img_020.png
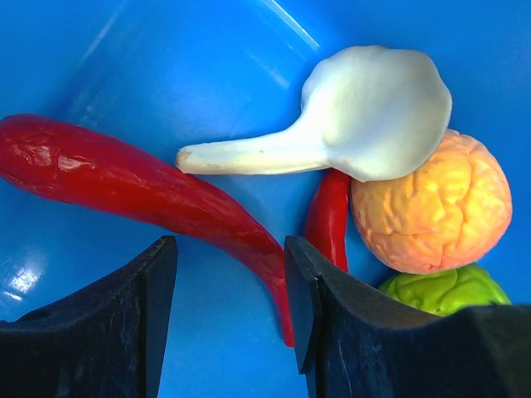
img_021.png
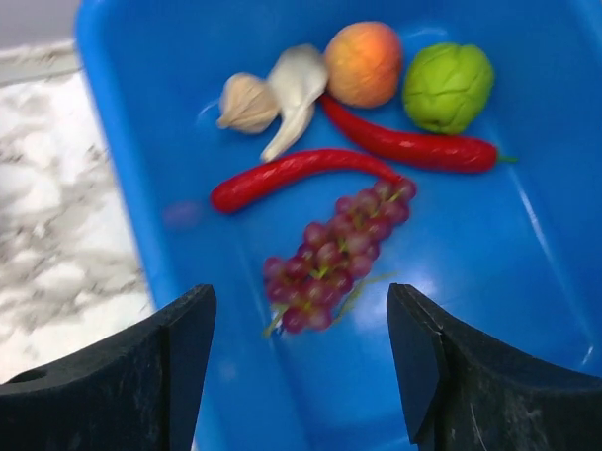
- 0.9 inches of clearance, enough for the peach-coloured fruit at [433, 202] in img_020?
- No
